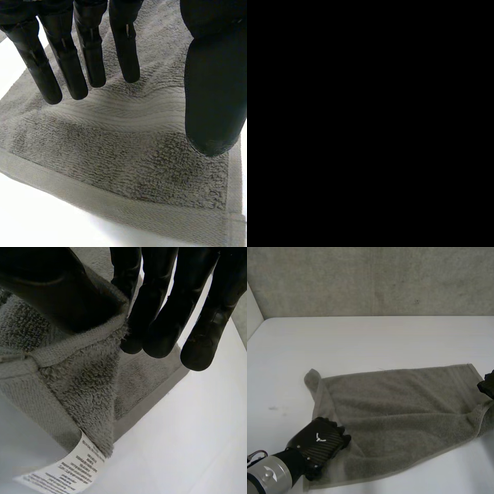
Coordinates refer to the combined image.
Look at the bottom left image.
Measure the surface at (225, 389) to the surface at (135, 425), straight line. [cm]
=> about 28.5 cm
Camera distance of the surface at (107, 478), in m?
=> about 0.222 m
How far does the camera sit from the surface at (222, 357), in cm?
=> about 50.0 cm
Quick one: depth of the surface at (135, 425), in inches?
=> about 10.5 in
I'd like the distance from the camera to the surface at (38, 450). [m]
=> about 0.187 m
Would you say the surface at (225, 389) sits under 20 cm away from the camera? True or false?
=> false
